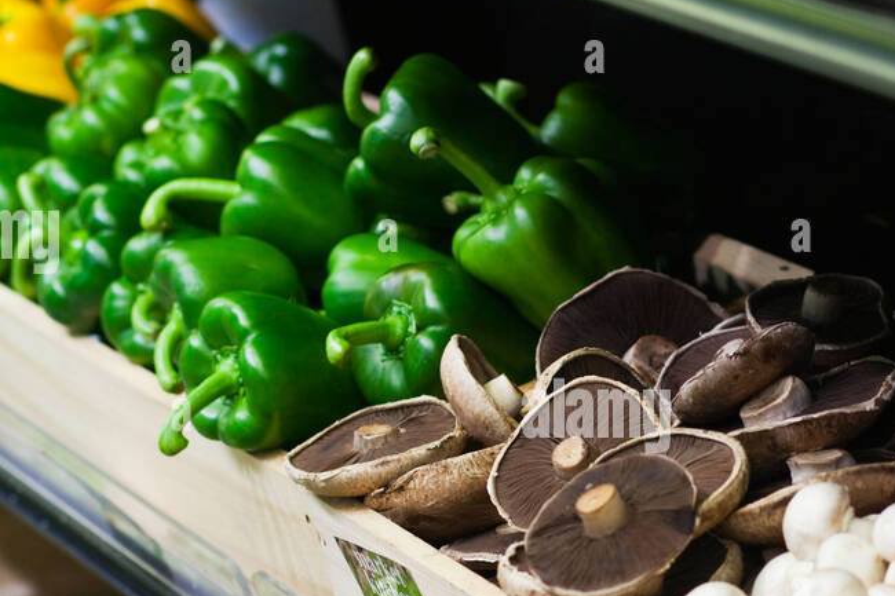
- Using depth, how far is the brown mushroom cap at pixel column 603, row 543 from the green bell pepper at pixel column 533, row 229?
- About 272 millimetres
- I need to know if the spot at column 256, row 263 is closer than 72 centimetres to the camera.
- Nope
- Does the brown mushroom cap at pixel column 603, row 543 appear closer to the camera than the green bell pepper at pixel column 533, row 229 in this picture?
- Yep
